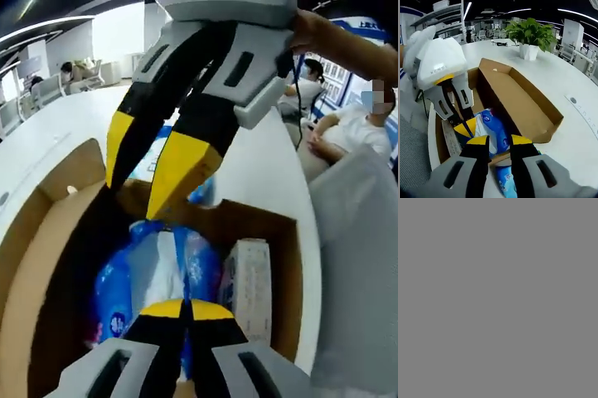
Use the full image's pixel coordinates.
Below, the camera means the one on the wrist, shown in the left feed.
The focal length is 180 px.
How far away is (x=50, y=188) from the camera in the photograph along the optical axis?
0.169 m

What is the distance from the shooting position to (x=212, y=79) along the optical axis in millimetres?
71

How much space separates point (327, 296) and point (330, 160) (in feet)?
2.865

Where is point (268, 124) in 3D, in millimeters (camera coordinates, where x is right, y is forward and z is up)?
(202, 452, 219)

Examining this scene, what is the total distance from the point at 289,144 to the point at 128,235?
42.5cm

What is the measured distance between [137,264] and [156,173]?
78 millimetres

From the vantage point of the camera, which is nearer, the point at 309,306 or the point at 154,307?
the point at 154,307

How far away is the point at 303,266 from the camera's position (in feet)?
0.620

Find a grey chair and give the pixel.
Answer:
(369, 273)

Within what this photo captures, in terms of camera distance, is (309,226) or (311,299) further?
(309,226)

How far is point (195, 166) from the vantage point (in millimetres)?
74

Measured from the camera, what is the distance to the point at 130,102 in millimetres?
88

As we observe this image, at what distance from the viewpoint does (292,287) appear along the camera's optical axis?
97 mm

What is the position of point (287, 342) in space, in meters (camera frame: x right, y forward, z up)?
(0.058, 0.072, -0.087)

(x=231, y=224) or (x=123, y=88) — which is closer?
(x=231, y=224)

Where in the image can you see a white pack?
[249, 282]

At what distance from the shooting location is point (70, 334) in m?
0.074

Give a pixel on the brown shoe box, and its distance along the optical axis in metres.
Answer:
(286, 282), 0.106 metres

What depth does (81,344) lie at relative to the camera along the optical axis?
81mm

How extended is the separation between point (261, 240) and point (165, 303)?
0.089 metres
